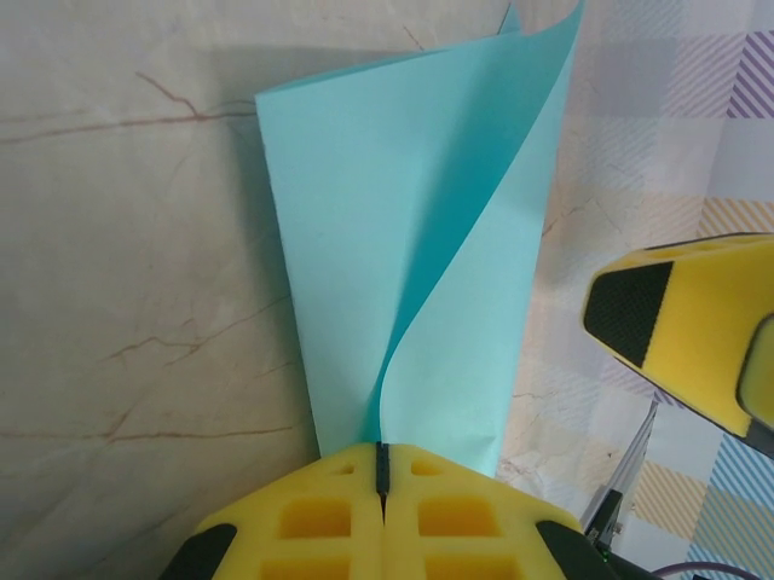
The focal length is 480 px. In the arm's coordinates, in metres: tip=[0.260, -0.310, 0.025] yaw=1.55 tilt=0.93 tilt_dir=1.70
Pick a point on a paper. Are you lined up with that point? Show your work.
Paper: pixel (411, 230)
Where the gripper would land if it went straight down: (353, 455)
Offset right in the image ≈ 0.011 m
Offset up in the image ≈ 0.046 m
Image right, in the arm's axes = (cos(yaw), sin(yaw)) = (cos(1.55), sin(1.55)) = (0.021, 1.000)
Image up, in the arm's axes = (-sin(yaw), cos(yaw)) = (-1.000, 0.021)
Move = offset right · image right + offset up · image up = 0.011 · (0.021, 1.000) + 0.046 · (-1.000, 0.021) = (-0.046, 0.012) m
New position = tip + move = (0.260, -0.310) + (-0.046, 0.012) = (0.214, -0.298) m
Distance to move = √((-0.046)² + 0.012²) = 0.048 m
Lined up (within 0.02 m)? 0.048 ≥ 0.02, so no
